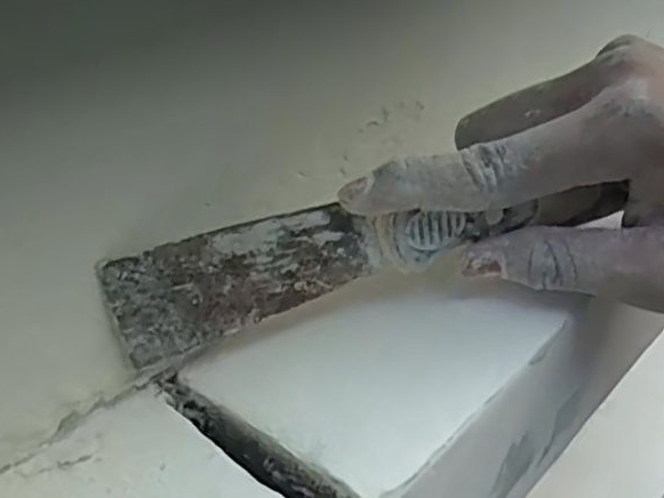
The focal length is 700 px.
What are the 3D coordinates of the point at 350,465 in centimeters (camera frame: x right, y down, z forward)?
(0.5, 5.9, 19.2)

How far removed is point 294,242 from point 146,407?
68 mm

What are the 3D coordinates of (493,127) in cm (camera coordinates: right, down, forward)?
(5.5, -4.1, 23.7)

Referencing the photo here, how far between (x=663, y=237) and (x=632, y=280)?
1.7 centimetres

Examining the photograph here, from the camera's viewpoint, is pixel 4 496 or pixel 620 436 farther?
pixel 620 436

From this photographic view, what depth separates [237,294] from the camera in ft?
0.721

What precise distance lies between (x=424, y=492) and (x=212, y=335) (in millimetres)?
80

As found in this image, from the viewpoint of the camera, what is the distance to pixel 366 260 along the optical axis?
0.234 m

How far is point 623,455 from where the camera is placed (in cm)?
52.8

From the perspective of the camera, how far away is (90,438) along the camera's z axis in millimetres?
209

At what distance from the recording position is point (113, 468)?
0.200 metres

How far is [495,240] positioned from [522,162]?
33 millimetres

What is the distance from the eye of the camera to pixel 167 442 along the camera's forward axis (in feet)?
0.679

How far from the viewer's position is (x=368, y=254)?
23.3 centimetres

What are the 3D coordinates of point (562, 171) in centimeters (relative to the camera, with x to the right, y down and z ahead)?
(7.0, -2.3, 20.9)

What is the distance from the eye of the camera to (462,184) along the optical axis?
0.210 meters

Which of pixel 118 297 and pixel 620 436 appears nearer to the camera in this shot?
pixel 118 297

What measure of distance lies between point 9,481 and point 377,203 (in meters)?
0.129

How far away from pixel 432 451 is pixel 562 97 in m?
0.118

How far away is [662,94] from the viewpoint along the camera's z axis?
0.203m

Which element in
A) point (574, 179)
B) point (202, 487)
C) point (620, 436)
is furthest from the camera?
point (620, 436)

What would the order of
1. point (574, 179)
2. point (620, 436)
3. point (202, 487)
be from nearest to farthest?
point (202, 487), point (574, 179), point (620, 436)

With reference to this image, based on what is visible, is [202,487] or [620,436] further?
[620,436]
